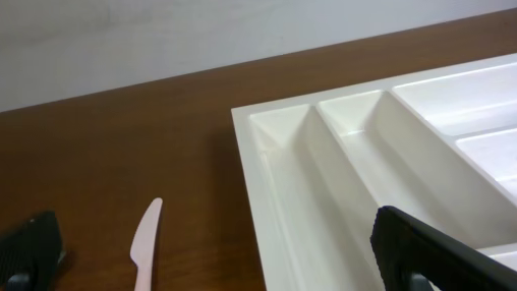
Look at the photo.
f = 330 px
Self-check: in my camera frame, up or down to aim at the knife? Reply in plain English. In the camera picture, the vertical way to aim at the knife is down.
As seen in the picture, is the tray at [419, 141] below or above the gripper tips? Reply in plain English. The tray at [419, 141] appears above the gripper tips in the picture.
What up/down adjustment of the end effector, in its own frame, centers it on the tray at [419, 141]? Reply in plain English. The up/down offset of the tray at [419, 141] from the tool axis, in the end effector's frame, is 9.4 cm down.
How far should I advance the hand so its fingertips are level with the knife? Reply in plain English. Projected onto the approach axis, the distance from the fingertips to the knife comes to 14.0 cm.
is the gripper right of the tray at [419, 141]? no
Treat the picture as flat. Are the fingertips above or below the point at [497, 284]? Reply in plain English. In the picture, the fingertips are above the point at [497, 284].
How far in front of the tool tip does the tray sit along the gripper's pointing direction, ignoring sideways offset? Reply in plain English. Only counting the approach direction, the tray is forward of the fingertip plane by 19.6 cm.
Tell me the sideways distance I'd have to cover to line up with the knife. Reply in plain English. The horizontal offset in the image from the tool tip to the knife is 6.9 cm left.
